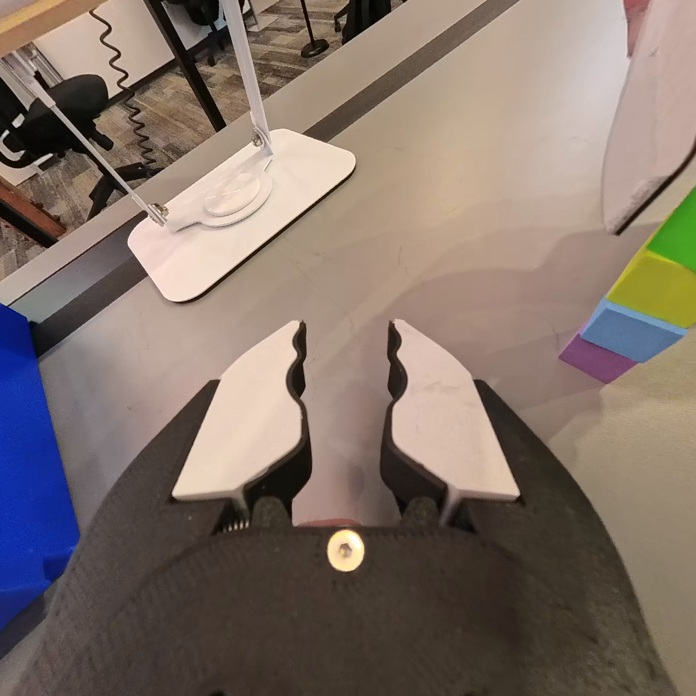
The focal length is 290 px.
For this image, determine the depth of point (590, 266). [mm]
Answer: Around 180 millimeters
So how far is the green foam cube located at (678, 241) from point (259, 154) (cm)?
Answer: Around 36.0 centimeters
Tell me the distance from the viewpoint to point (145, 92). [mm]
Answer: Around 3040 millimeters
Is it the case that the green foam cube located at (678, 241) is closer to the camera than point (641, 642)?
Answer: No
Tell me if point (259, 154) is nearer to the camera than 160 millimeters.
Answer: No
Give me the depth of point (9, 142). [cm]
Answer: Around 135.5 centimeters
